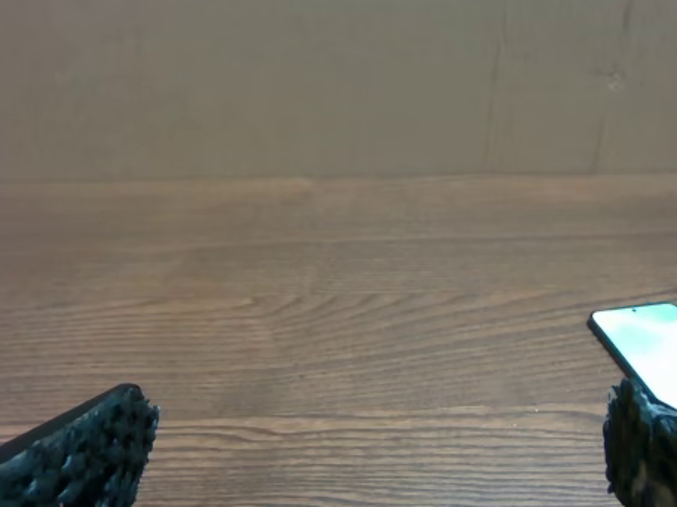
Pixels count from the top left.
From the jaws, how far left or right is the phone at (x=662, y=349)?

right by 0.19 meters

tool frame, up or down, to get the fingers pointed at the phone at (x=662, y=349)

down

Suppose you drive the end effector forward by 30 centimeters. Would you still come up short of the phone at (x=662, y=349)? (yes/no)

no

